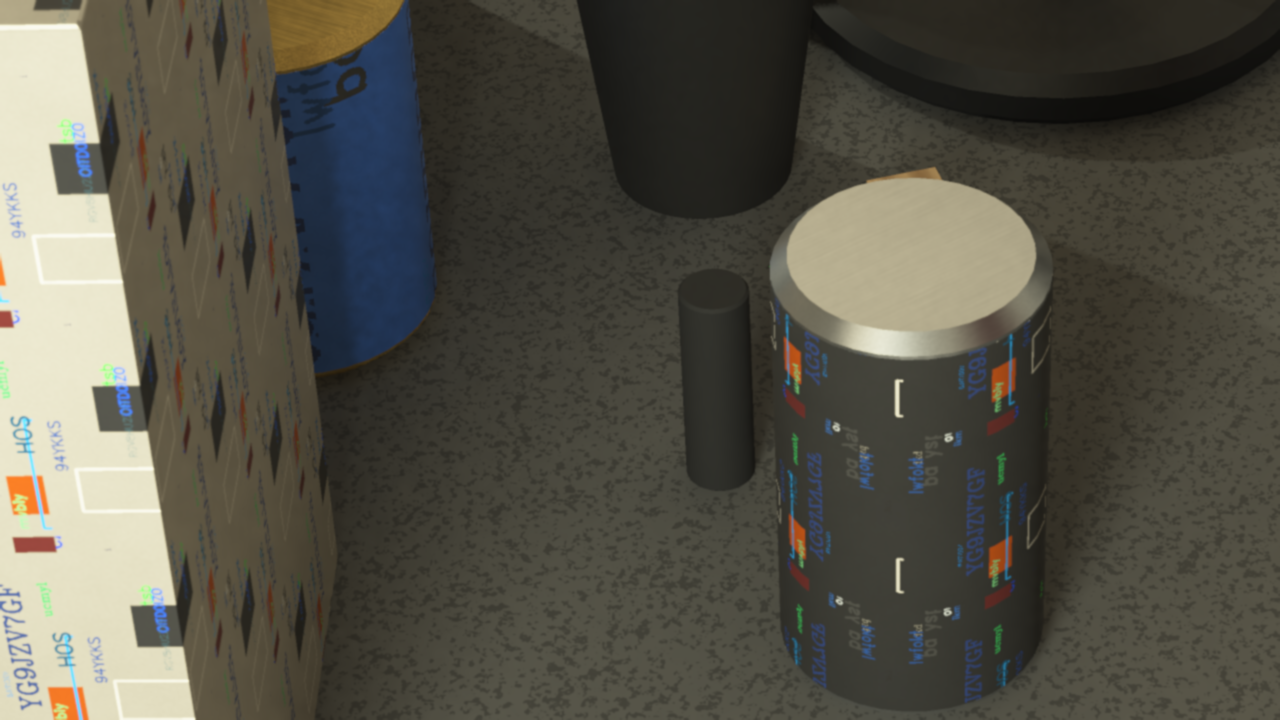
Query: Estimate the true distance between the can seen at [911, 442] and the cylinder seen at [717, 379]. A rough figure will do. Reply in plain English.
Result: Straight line: 0.11 metres.
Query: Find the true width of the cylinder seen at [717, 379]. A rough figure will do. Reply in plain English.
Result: My estimate is 0.02 metres.
